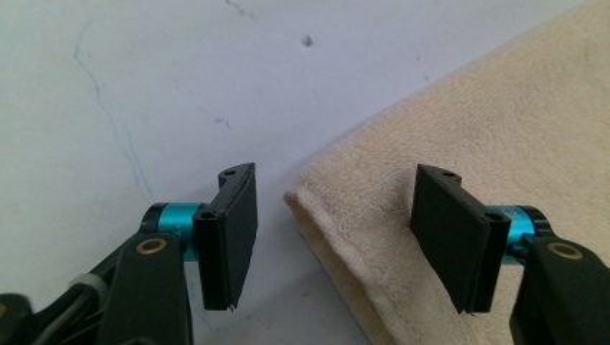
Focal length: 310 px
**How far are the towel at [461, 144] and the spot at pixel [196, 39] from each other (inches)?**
4.7

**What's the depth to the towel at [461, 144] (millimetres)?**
114

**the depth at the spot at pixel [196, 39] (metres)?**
0.140

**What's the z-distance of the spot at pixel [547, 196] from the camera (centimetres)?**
10.7

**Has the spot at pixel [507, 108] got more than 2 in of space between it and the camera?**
yes

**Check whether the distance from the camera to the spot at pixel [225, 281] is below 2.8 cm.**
no

